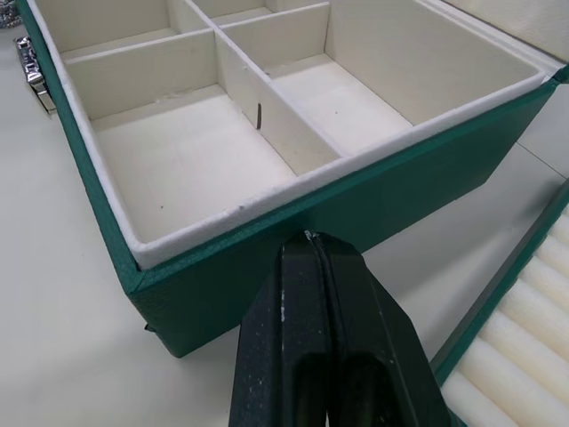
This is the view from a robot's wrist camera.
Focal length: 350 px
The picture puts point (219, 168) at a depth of 16.6 centimetres.
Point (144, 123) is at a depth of 18.0 centimetres.
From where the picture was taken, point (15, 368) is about 11.4 centimetres away.
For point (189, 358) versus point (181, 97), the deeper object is point (181, 97).
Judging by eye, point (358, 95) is 20.8 centimetres from the camera.
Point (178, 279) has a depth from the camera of 8.3 centimetres.
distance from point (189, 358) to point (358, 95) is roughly 16.8 centimetres
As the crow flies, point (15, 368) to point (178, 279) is 7.8 centimetres.
